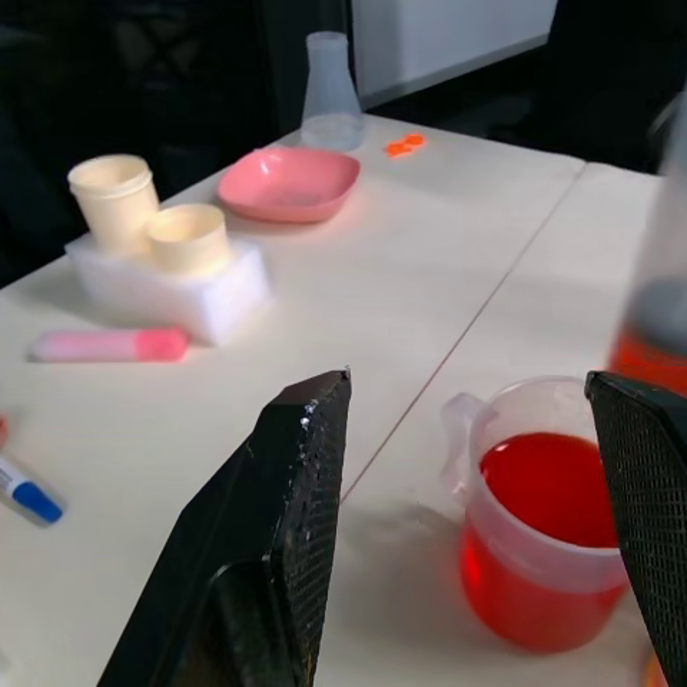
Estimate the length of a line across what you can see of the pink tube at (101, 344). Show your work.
Actual span ≈ 13.2 cm
Opposite edges: (35, 344), (188, 344)
Span in pixels = 188 - 35 = 153 px
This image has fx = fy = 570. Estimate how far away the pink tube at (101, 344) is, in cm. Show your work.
Distance = focal length × actual span / span in pixels = 570 × 13.2 / 153 = 49.2 cm
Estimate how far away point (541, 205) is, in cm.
66.8
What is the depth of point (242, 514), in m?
0.063
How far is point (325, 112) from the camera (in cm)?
73.1
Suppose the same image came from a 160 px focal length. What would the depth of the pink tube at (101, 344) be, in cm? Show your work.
Distance = focal length × actual span / span in pixels = 160 × 13.2 / 153 = 13.8 cm
